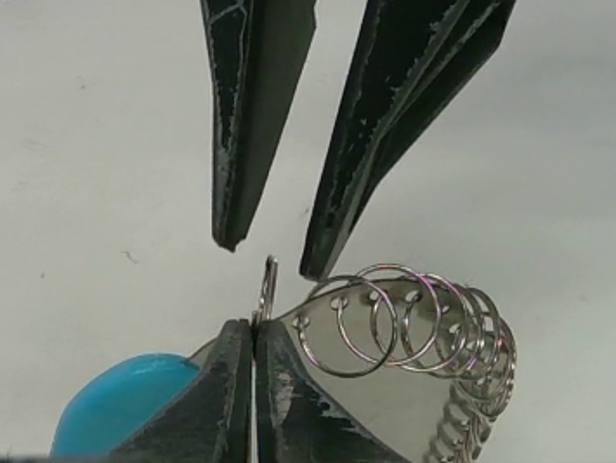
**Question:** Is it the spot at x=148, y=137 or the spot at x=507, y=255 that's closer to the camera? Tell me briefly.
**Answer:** The spot at x=507, y=255 is nearer the lens.

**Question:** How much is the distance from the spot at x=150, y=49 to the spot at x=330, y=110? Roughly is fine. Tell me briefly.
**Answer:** approx 21 cm

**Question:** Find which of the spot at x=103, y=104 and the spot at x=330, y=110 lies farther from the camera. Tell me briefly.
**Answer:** I'd go with the spot at x=103, y=104.

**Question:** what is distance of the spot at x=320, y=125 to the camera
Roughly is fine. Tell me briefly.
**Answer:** About 47 cm from the camera.

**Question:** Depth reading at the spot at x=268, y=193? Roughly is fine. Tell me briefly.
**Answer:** 42 cm.

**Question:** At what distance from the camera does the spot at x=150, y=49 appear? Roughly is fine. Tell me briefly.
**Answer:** Estimated at 60 cm.

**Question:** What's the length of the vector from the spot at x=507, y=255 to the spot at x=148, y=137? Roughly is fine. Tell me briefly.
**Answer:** Best guess: 28 cm.

